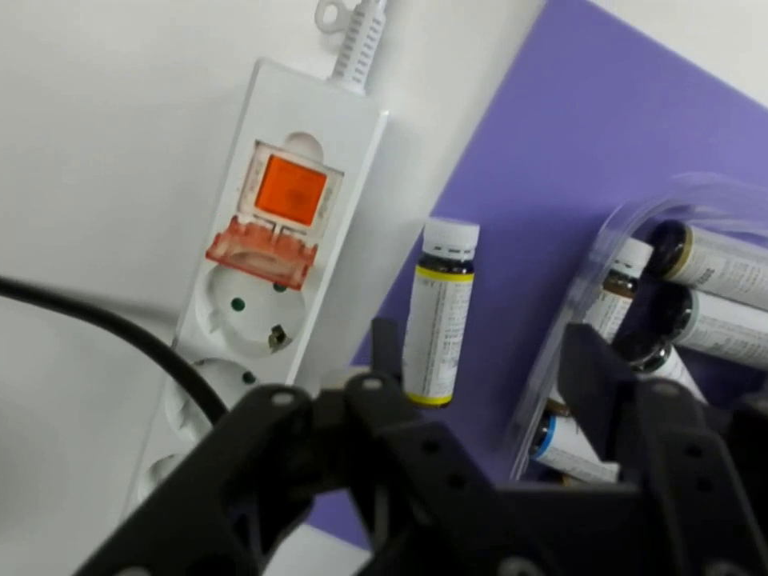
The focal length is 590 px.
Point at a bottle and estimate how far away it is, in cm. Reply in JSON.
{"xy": [443, 277], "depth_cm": 23.0}
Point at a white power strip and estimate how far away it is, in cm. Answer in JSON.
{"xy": [312, 125], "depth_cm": 20.0}
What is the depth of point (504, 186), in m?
0.245
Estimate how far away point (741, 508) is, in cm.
8.4
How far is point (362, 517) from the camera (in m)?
0.119
